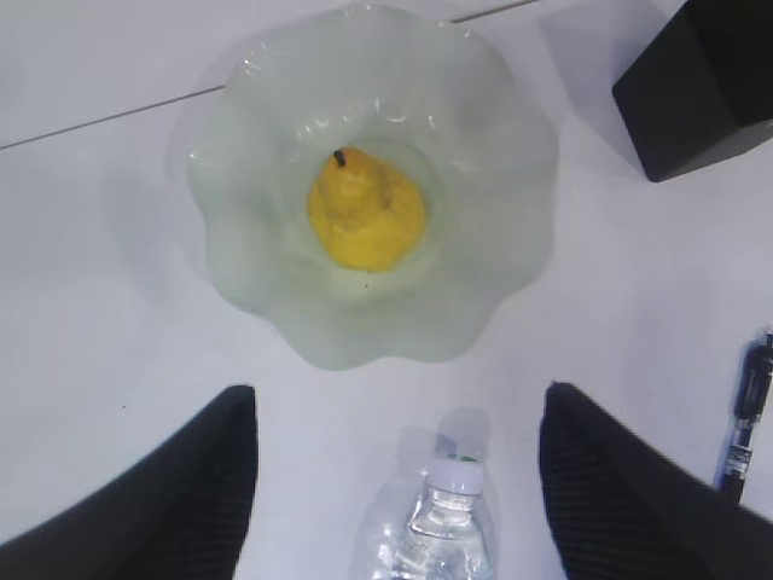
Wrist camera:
What distance is the plate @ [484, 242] from the camera at, in cm? Roughly 37.5 cm.
I need to center on the plate. Shift left or right? Right, judging by the image.
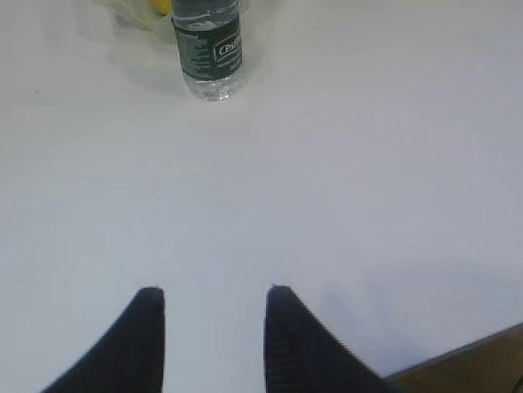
What distance is the bottle @ [206, 40] from the camera at, in cm? Roughly 41.9 cm.
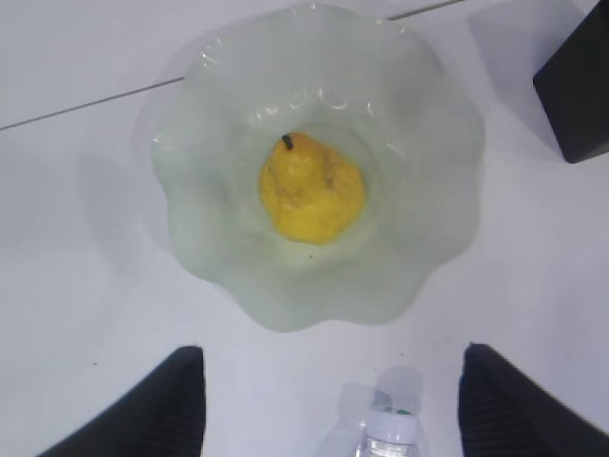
What distance is the yellow pear from the camera at, in cm? Roughly 32.9 cm.
